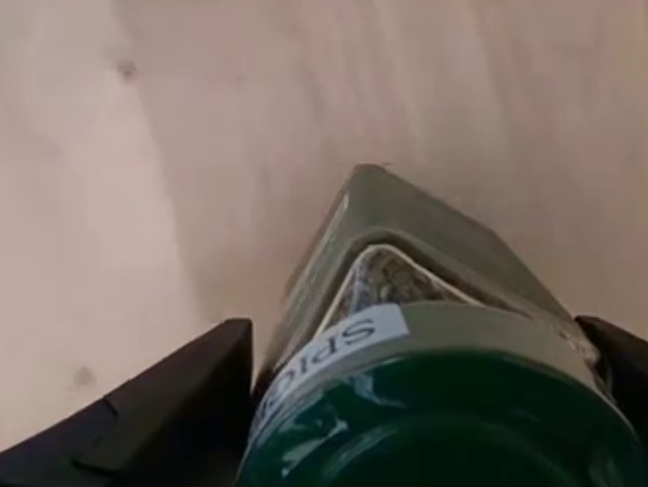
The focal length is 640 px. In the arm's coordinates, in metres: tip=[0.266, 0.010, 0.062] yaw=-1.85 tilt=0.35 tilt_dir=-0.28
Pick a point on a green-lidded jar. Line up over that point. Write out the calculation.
Green-lidded jar: at (450, 470)
Where the gripper would land: (414, 355)
Error right in the image ≈ 0.000 m
Error up in the image ≈ -0.002 m
Image right, in the arm's axes = (cos(yaw), sin(yaw)) = (cos(-1.85), sin(-1.85)) = (-0.276, -0.961)
Image up, in the arm's axes = (-sin(yaw), cos(yaw)) = (0.961, -0.276)
Move = error right × image right + error up × image up = 0.000 × (-0.276, -0.961) + (-0.002) × (0.961, -0.276) = (-0.002, 0.001) m
Goal = tip + move = (0.266, 0.010) + (-0.002, 0.001) = (0.264, 0.011) m
Length of the move = √((-0.002)² + 0.001²) = 0.002 m
Lined up before moving (within 0.02 m)? 0.002 < 0.02, so yes
